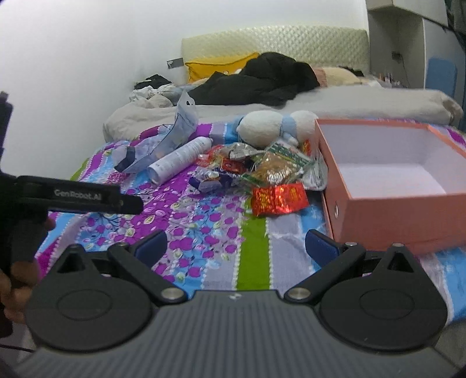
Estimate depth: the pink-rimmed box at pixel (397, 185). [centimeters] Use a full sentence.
From where the picture was taken, the pink-rimmed box at pixel (397, 185) is about 39.7 centimeters away.
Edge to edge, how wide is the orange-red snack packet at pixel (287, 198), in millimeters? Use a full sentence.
The real-world width of the orange-red snack packet at pixel (287, 198) is close to 53 millimeters.
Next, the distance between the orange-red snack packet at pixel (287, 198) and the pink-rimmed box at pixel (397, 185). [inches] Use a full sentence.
The estimated distance from the pink-rimmed box at pixel (397, 185) to the orange-red snack packet at pixel (287, 198) is 10.9 inches.
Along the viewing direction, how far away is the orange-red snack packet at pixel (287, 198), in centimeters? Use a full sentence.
Measured from the camera, the orange-red snack packet at pixel (287, 198) is 38.9 centimeters away.
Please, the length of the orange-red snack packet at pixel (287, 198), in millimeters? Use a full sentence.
Measured end to end, the orange-red snack packet at pixel (287, 198) is approximately 103 millimeters.
